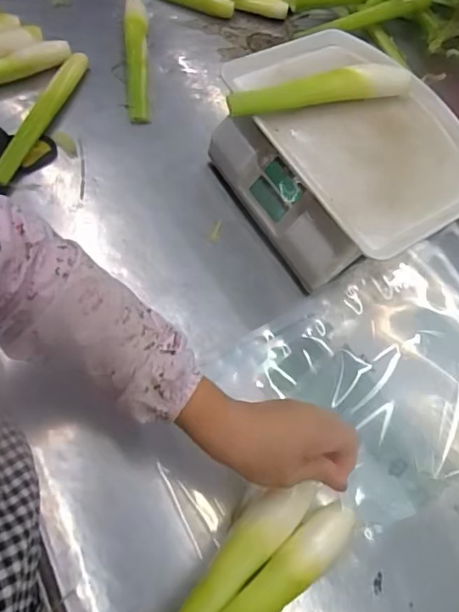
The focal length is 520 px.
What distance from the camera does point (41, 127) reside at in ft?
2.080

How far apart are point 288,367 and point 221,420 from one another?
17.5 cm

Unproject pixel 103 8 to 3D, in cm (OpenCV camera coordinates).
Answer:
(-19.4, -46.0, 75.2)

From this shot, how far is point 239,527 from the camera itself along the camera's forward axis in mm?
461

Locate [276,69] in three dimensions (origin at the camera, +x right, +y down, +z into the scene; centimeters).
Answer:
(5.6, -28.6, 59.7)

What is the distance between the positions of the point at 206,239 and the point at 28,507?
1.176 ft

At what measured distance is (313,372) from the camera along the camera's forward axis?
1.885 ft

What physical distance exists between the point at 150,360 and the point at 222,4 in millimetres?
635

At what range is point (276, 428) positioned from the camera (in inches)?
16.79

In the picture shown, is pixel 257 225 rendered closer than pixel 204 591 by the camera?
No

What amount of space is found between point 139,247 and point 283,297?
0.179 m

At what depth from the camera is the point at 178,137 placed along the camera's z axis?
0.679 m

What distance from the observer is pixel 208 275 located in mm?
614

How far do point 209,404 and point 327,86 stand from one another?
1.247ft

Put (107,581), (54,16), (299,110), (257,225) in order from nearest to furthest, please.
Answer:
1. (107,581)
2. (299,110)
3. (257,225)
4. (54,16)

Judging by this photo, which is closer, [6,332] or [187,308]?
[6,332]

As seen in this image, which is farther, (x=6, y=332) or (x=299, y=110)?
(x=299, y=110)

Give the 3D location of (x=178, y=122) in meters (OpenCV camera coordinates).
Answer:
(-0.071, -0.256, 0.697)

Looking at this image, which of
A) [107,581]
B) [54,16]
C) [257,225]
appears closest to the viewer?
[107,581]

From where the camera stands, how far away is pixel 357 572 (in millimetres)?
524

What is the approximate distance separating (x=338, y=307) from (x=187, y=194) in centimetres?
23.4

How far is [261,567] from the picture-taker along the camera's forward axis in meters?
0.449

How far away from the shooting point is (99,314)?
0.400 meters
